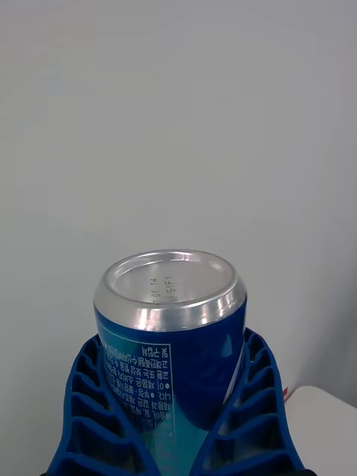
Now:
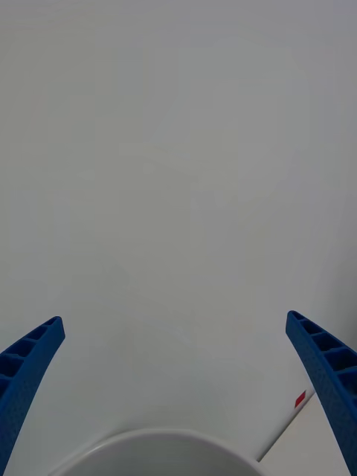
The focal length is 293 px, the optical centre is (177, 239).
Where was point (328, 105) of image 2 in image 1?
[317, 121]
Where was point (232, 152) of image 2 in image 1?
[222, 175]
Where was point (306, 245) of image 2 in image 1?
[291, 255]
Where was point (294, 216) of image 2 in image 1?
[280, 230]
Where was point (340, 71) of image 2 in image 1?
[330, 87]
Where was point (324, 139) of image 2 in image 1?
[313, 154]
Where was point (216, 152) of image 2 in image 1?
[206, 177]
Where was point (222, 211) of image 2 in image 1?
[210, 232]
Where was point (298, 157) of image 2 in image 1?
[286, 173]
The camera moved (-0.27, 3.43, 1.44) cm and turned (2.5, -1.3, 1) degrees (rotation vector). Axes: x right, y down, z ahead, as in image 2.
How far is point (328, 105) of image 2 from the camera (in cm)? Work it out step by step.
Same point in image 1: (317, 121)
Lens distortion: small
Without the rotation = (317, 121) rotated by (-2.5, 1.3, -1) degrees = (321, 132)
Parallax in y = 132 - 105 = 27 px
Pixels from centre = 132 - 239 = -107 px
Depth = (focal length * move down - pixels from centre * move ahead) / parallax = (293 * 3.43 - (-107) * 1.44) / 27 = (1004.99 - (-154.08)) / 27 = 1159.07 / 27 = 42.9 cm
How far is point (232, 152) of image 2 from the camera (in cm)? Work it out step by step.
Same point in image 1: (222, 175)
Lens distortion: small
Without the rotation = (222, 175) rotated by (-2.5, 1.3, -1) degrees = (227, 187)
Parallax in y = 187 - 152 = 35 px
Pixels from centre = 187 - 239 = -52 px
Depth = (focal length * move down - pixels from centre * move ahead) / parallax = (293 * 3.43 - (-52) * 1.44) / 35 = (1004.99 - (-74.88)) / 35 = 1079.87 / 35 = 30.9 cm
